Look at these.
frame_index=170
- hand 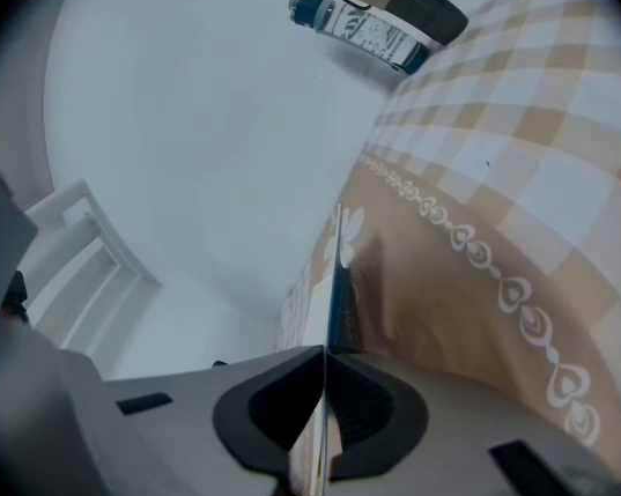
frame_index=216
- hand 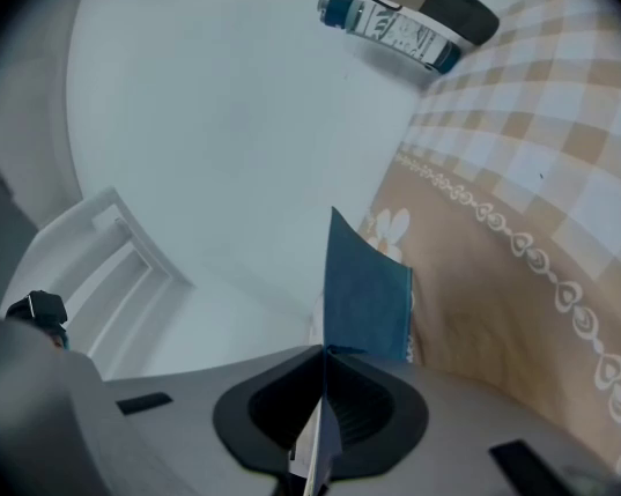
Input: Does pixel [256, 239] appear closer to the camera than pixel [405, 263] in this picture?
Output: no
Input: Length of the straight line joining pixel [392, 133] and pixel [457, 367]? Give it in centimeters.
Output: 46.1 cm
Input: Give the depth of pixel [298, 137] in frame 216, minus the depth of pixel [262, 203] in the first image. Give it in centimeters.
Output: -10.2 cm
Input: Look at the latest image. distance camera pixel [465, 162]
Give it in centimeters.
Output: 14.9 cm
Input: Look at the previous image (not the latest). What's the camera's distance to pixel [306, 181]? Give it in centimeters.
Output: 45.6 cm
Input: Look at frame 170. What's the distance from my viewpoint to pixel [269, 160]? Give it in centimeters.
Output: 43.3 cm
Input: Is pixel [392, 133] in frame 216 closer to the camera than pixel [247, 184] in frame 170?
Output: yes
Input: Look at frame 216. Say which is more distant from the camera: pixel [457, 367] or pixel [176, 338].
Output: pixel [176, 338]
